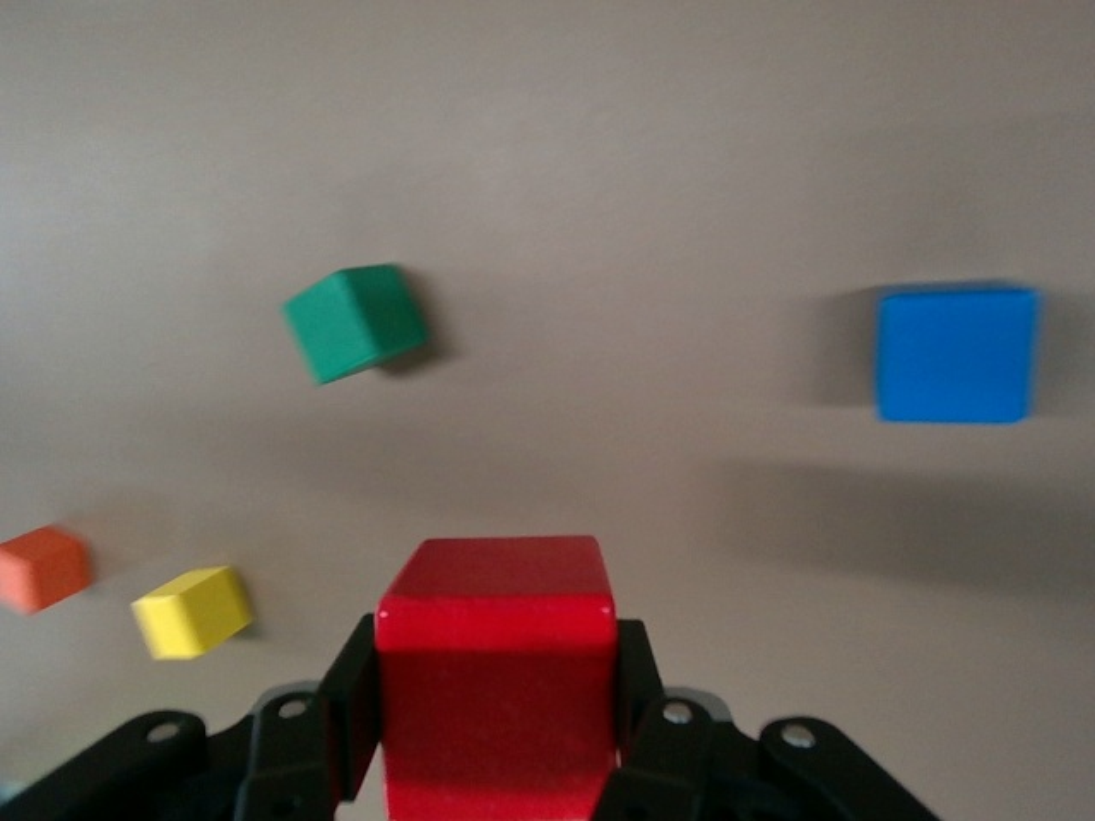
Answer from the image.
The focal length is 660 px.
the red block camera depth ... 13.7 cm.
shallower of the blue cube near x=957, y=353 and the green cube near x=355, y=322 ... The blue cube.
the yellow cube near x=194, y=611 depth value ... 49.1 cm.
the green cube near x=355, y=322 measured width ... 7.0 cm.
